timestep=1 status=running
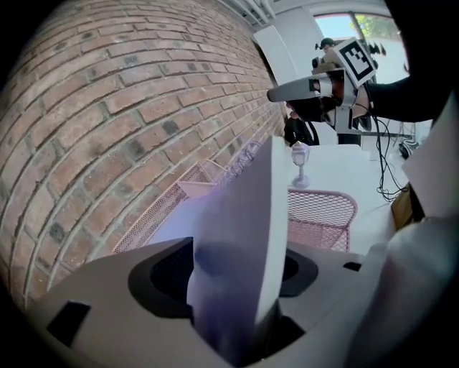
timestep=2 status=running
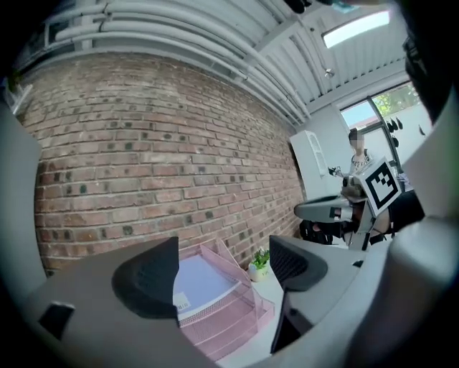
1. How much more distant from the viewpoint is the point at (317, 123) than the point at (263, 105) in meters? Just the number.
0.531
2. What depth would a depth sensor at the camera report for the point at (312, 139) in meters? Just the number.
1.232
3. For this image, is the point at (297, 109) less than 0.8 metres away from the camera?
no
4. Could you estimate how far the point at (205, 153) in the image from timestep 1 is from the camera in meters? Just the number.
0.339
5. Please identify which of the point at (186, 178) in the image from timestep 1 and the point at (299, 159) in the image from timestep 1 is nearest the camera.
point at (186, 178) in the image from timestep 1
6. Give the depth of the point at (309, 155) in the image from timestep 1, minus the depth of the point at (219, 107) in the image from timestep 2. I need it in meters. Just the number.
-0.241
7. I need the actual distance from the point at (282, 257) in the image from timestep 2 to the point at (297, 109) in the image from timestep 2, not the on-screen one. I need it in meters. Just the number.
2.576
